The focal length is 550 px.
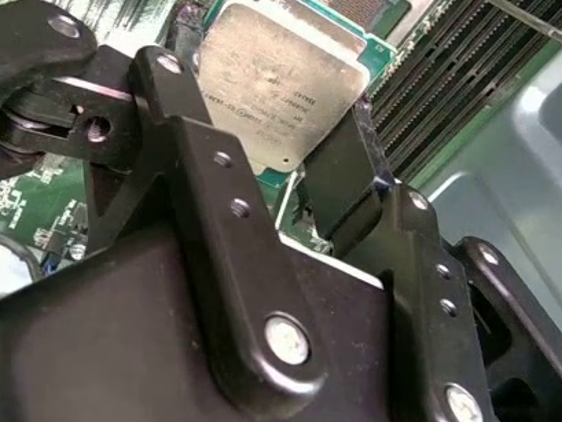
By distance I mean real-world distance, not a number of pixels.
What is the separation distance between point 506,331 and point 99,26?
0.15 metres

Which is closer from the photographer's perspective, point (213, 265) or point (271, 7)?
point (213, 265)

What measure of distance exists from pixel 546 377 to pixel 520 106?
13.4 cm

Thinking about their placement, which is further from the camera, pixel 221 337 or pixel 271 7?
pixel 271 7

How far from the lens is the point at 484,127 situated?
0.733 feet

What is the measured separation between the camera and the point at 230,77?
0.14 meters

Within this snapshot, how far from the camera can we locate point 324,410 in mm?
72

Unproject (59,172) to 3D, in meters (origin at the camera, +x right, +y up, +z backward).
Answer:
(-0.090, 0.016, -0.214)

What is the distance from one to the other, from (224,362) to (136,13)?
0.14 m

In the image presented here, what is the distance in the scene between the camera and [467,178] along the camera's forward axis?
8.80 inches

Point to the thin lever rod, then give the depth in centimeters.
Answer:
(533, 19), 14.2 centimeters

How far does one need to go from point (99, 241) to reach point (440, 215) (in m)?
0.16

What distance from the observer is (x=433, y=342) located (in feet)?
0.28

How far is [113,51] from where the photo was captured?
0.12 m

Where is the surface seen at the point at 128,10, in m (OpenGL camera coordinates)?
(-0.050, 0.066, -0.173)

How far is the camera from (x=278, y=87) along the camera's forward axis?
0.14 meters

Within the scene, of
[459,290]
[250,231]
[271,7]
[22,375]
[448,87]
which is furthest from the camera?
[448,87]

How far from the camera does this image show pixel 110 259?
0.236 feet
